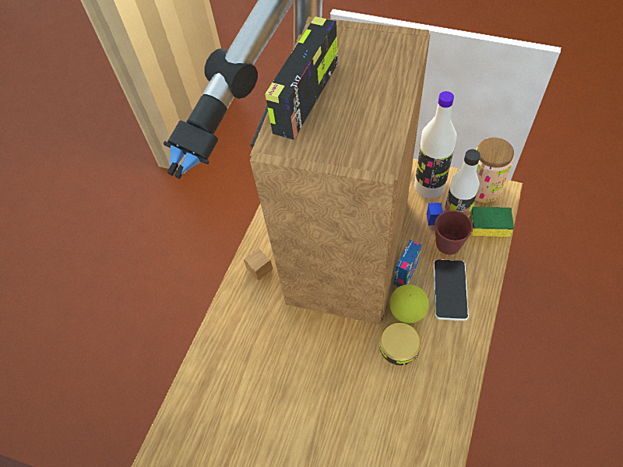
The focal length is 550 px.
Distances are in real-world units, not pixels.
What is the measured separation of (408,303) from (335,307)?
15.4 cm

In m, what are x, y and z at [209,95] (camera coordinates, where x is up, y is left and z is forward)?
(0.257, 0.189, 1.031)

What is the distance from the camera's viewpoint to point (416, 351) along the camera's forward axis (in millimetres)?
1123

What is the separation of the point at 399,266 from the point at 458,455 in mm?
381

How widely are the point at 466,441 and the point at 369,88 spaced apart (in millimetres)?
683

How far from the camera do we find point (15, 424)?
79.20 inches

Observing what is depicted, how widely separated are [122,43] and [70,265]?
964 millimetres

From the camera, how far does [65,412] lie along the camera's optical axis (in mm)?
2022

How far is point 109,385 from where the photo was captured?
206.6 cm

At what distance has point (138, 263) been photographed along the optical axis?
2342 millimetres

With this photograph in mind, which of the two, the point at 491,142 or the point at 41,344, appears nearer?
the point at 491,142

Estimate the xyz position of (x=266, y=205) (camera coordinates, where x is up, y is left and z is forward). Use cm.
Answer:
(4.5, 7.3, 90.8)

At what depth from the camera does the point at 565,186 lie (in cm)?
240.6

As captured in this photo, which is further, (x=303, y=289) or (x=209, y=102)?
(x=303, y=289)

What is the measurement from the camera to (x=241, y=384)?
45.15 inches

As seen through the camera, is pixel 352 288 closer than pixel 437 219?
Yes

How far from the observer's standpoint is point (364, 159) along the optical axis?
802 millimetres
